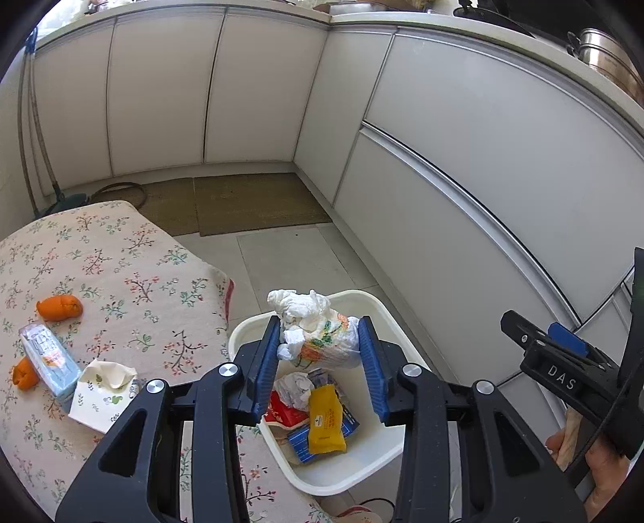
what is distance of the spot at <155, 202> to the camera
765 mm
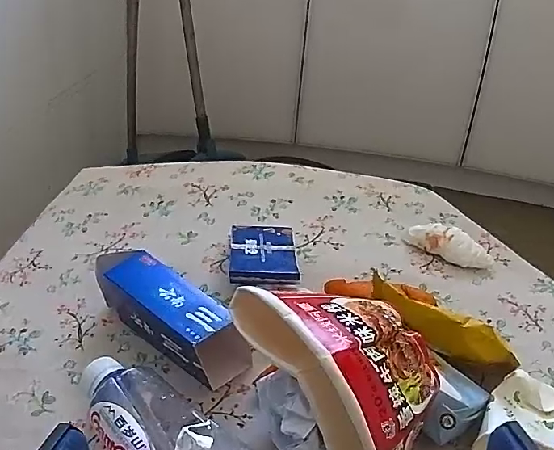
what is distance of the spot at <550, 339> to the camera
399 mm
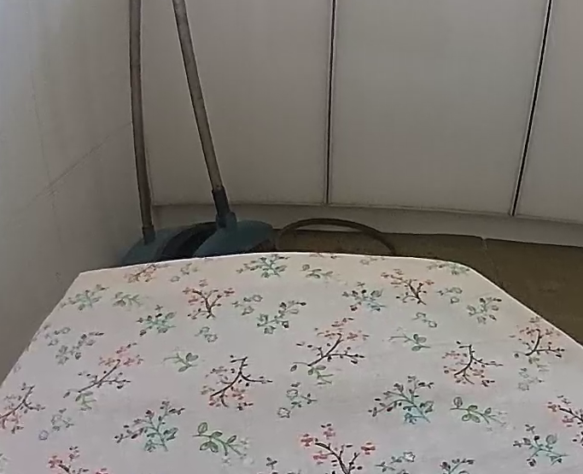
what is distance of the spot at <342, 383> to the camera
406 mm
